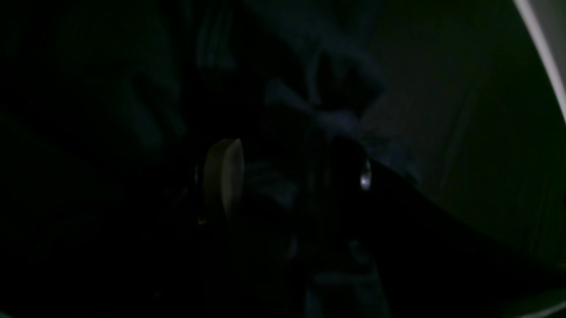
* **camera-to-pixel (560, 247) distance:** 35.3cm.
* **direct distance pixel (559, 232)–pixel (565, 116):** 17.9cm.
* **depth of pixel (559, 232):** 35.2cm.
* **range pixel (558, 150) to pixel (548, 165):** 4.2cm.
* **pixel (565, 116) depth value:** 36.7cm.
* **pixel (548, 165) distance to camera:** 34.1cm.
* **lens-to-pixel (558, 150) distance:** 35.6cm.
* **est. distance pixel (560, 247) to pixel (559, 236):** 1.8cm.
